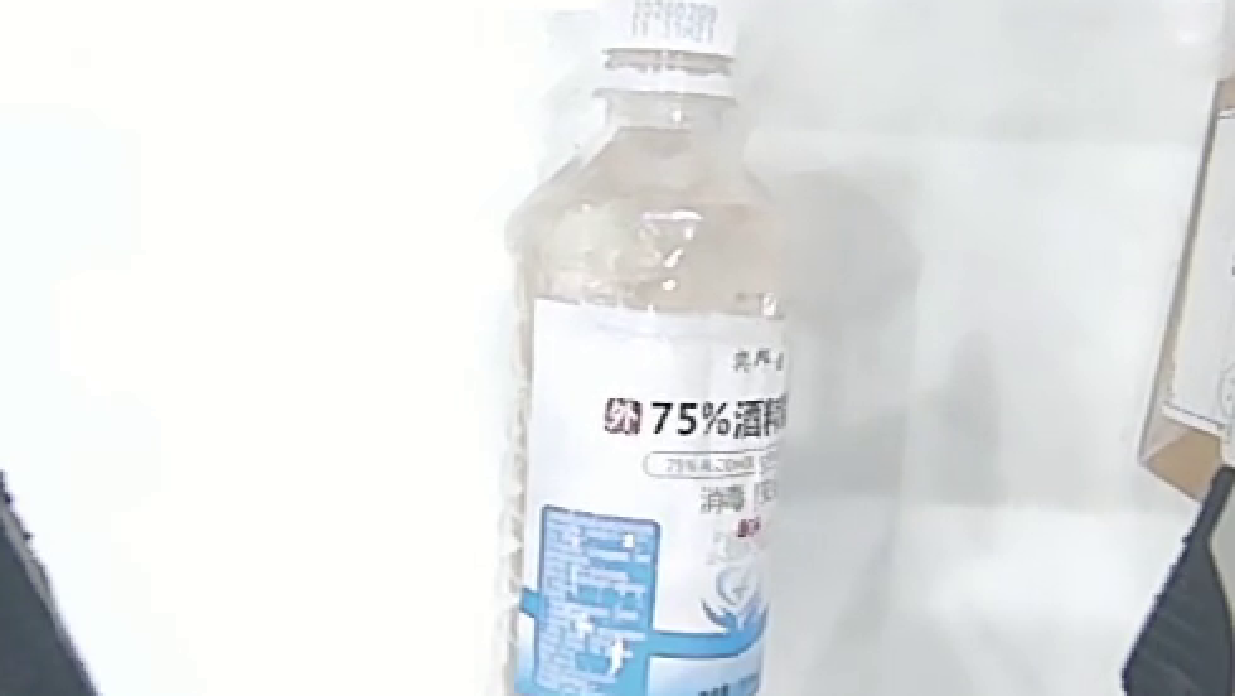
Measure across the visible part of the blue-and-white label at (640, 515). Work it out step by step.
Real size: about 5.1 cm
Opposite edges: (527, 508), (766, 523)
Size in the image = sqrt((766 - 527)^2 + (523 - 508)^2) = 239 px
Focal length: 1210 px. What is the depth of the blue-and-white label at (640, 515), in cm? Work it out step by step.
Depth = focal length * real size / size in the image = 1210 * 5.1 / 239 = 25.8 cm
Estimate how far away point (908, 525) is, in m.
0.32
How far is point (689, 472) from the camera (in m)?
0.25
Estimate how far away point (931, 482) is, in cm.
31.6
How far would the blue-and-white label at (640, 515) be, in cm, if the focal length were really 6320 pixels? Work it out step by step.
Depth = focal length * real size / size in the image = 6320 * 5.1 / 239 = 134.9 cm
